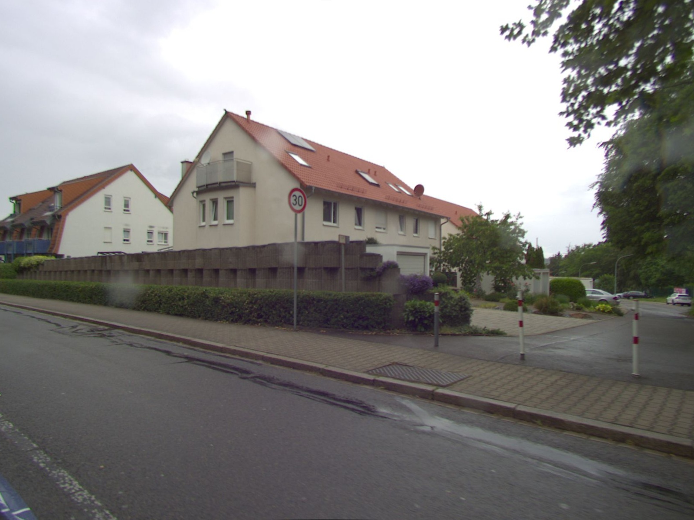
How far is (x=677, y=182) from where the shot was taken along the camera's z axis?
21450 millimetres

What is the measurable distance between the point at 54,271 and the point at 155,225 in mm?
19108

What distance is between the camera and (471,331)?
9.67 meters

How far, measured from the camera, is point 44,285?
21.6 meters

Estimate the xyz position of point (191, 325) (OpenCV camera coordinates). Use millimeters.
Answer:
(-4107, 1672, 11245)

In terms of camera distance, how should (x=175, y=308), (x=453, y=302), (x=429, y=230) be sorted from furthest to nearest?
(x=429, y=230) → (x=175, y=308) → (x=453, y=302)

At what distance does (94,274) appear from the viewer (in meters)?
19.9

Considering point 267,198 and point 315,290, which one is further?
point 267,198

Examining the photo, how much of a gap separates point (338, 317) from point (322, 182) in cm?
1359

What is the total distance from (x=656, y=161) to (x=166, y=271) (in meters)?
24.0

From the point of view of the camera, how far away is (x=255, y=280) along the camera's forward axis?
12.3 m

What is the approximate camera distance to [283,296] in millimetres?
10230

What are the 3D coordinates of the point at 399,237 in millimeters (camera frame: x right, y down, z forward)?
(3488, -1470, 29015)

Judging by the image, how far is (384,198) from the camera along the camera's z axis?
27204 millimetres

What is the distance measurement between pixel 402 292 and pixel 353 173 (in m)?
19.9

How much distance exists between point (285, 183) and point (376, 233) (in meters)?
7.42

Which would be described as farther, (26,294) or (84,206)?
(84,206)

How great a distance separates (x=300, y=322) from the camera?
10084 mm

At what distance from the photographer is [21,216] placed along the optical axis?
43.9m

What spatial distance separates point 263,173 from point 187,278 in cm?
905

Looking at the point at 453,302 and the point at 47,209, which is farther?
the point at 47,209

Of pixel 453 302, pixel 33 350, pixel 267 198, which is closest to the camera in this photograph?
pixel 33 350

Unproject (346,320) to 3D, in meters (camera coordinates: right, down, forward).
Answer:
(-0.01, 1.30, 9.52)
